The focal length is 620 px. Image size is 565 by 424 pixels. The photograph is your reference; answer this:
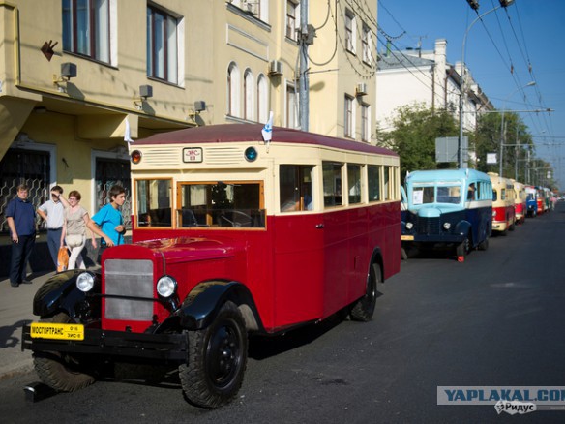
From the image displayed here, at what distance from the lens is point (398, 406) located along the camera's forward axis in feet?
17.1

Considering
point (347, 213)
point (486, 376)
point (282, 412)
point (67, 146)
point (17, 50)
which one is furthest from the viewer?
point (67, 146)

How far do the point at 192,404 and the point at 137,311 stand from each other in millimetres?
908

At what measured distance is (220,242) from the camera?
6127mm

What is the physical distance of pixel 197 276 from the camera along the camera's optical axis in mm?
5559

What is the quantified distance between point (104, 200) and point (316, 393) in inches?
377

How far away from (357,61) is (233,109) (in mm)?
9865

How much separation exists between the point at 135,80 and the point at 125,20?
4.00 feet

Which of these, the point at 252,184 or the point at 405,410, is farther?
the point at 252,184

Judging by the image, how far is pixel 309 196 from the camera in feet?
21.4

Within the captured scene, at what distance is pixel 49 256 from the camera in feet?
41.7

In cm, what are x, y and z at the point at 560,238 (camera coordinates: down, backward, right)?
(104, -2430, 1091)

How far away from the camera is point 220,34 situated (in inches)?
658

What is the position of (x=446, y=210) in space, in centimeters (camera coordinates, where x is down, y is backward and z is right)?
(-4, -1717, 453)

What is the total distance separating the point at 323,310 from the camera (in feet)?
22.2

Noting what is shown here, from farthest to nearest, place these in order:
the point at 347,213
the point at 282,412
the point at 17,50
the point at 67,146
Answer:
the point at 67,146 → the point at 17,50 → the point at 347,213 → the point at 282,412

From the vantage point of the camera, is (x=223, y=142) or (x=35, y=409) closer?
(x=35, y=409)

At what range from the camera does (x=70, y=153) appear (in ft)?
41.6

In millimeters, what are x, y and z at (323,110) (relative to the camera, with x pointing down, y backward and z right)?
(-3804, -23447, 1548)

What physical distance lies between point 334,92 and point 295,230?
1772 cm

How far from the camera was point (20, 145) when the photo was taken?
11.3 metres

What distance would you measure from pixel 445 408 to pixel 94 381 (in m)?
3.28
